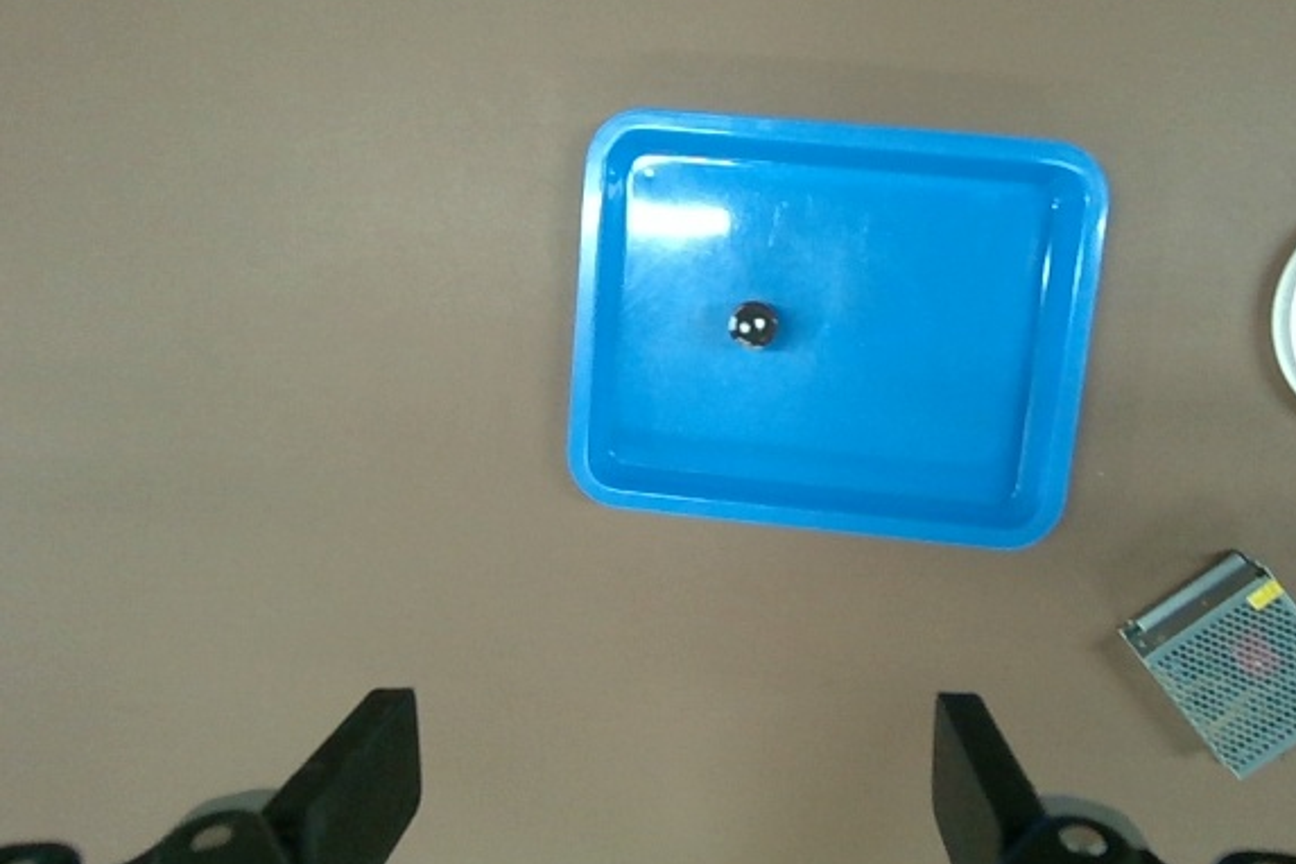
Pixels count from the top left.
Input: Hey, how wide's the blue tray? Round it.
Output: approximately 34cm
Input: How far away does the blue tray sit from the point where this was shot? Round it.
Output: approximately 59cm
